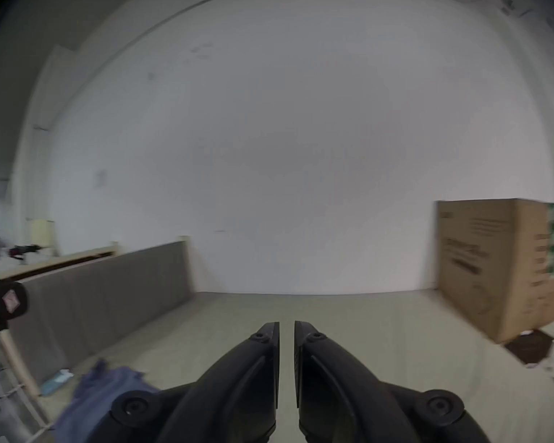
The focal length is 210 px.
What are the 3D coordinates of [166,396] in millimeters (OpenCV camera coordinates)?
(-39, 59, 46)

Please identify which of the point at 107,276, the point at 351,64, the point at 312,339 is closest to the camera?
the point at 312,339

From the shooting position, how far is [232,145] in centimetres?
116.3

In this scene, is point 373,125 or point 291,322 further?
point 373,125

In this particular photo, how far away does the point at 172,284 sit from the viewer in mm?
1046

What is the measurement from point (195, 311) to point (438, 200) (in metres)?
1.425

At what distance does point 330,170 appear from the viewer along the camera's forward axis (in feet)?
3.412

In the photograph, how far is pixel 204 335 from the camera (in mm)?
707

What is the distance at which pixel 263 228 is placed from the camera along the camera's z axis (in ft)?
3.743

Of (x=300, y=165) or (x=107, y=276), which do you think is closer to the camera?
(x=107, y=276)

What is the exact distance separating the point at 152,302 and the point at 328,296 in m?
0.932

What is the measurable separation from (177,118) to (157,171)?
16.07 inches

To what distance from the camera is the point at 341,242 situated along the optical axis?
1042 mm

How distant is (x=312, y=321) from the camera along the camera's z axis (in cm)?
77.3

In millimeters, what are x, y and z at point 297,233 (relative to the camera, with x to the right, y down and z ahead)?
(109, 65, 1097)

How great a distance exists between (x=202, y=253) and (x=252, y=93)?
1.047 m

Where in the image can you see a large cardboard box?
[500,263]

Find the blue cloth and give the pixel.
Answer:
(98, 395)

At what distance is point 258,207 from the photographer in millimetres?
1143
